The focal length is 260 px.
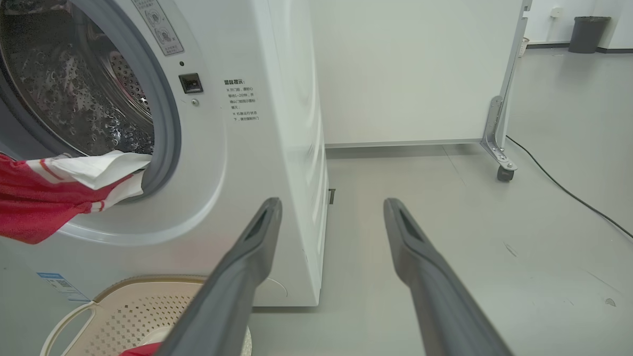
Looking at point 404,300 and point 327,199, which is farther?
point 327,199

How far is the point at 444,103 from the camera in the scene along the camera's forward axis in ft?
2.739

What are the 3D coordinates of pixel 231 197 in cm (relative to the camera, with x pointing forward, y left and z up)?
(34.4, 11.2, -2.6)

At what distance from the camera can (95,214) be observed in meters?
0.410

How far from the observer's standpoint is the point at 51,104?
444mm

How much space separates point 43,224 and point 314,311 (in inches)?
16.94

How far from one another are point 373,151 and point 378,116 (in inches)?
6.98

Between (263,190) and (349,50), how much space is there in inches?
23.81

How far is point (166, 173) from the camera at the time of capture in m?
0.351

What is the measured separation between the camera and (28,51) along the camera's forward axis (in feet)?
1.355

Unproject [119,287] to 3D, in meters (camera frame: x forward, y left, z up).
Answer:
(0.444, 0.340, -0.188)

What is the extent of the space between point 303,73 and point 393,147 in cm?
69.6

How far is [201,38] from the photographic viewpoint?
0.780ft

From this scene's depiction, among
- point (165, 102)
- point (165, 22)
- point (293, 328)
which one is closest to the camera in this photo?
point (165, 22)

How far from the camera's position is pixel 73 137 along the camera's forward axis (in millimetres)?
456

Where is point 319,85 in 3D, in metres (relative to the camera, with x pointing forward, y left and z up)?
(0.839, -0.006, 0.295)

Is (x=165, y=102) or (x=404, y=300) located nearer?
(x=165, y=102)

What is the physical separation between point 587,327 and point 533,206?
0.346 metres

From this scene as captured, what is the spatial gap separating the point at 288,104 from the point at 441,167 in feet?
2.426

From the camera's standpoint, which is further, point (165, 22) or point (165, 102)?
point (165, 102)

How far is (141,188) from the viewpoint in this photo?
0.358 metres

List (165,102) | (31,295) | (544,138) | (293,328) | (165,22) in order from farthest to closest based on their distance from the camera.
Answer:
(544,138) → (31,295) → (293,328) → (165,102) → (165,22)

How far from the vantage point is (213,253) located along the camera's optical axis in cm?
41.2
